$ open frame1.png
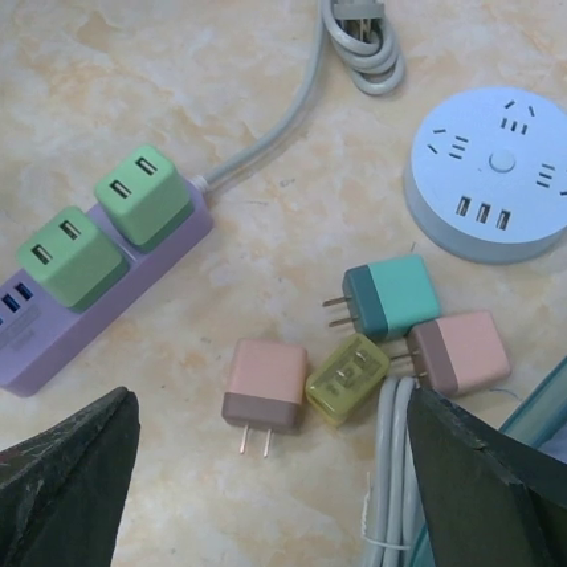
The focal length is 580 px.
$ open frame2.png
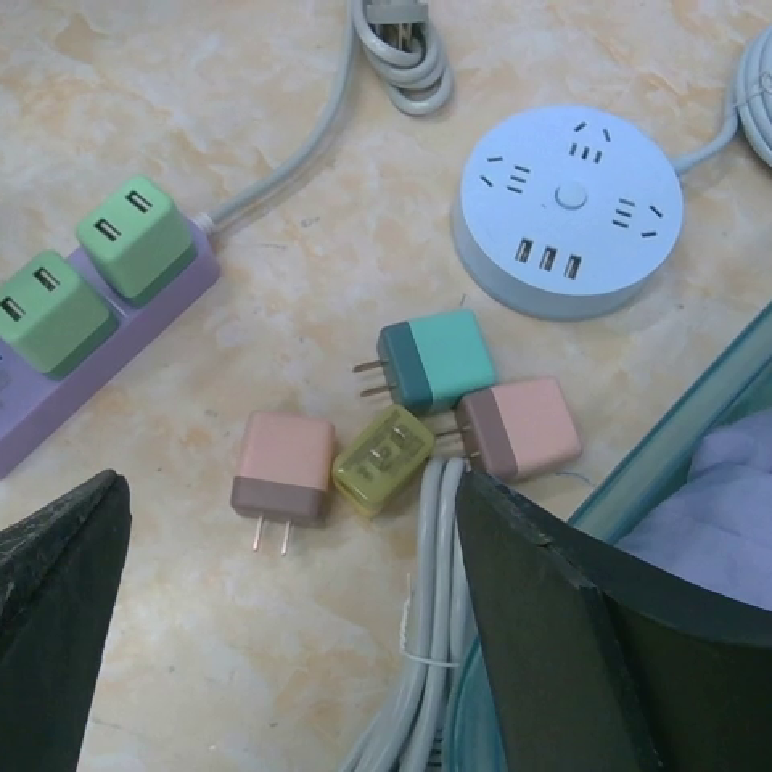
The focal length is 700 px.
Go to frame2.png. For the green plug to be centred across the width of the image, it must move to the right.
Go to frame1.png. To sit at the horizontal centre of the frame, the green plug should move right.
